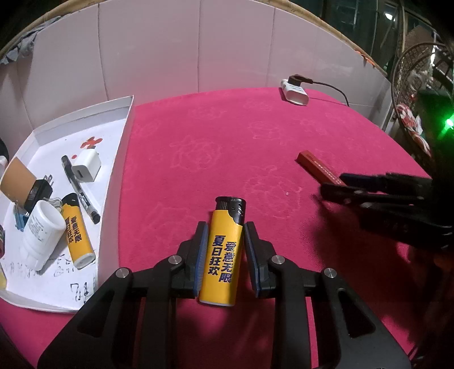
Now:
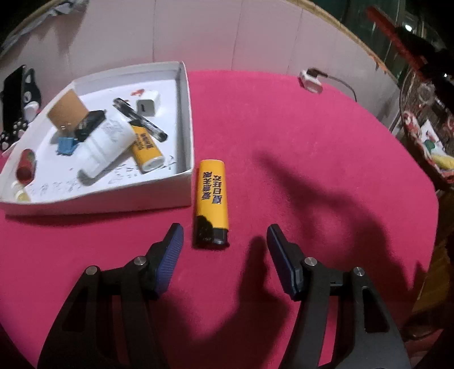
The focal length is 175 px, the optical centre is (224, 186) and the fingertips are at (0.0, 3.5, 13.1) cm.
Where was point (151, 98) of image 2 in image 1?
[84, 163]
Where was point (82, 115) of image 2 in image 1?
[29, 186]
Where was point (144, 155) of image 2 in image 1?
[74, 251]
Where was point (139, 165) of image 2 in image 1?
[73, 261]
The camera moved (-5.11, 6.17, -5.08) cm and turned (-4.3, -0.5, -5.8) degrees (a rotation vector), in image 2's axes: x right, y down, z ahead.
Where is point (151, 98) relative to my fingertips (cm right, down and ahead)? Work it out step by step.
Match in image 1: (84, 163)
Lens distortion: too large to triangulate
Estimated depth ≈ 19.1 cm
Right of the camera ≈ -9.4 cm
Down from the camera ≈ -11.3 cm
Offset = (right, down, depth) − fingertips = (-9.4, -11.3, 19.1) − (0.0, 3.5, 13.1) = (-9.4, -14.8, 6.0) cm
Between the fingers? no
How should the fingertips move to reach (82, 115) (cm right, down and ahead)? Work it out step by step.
Match in image 1: (29, 186)
Lens distortion: too large to triangulate
Estimated depth ≈ 15.9 cm
Right of the camera ≈ -18.6 cm
Down from the camera ≈ -9.3 cm
Offset = (right, down, depth) − fingertips = (-18.6, -9.3, 15.9) − (0.0, 3.5, 13.1) = (-18.6, -12.8, 2.8) cm
Between the fingers? no
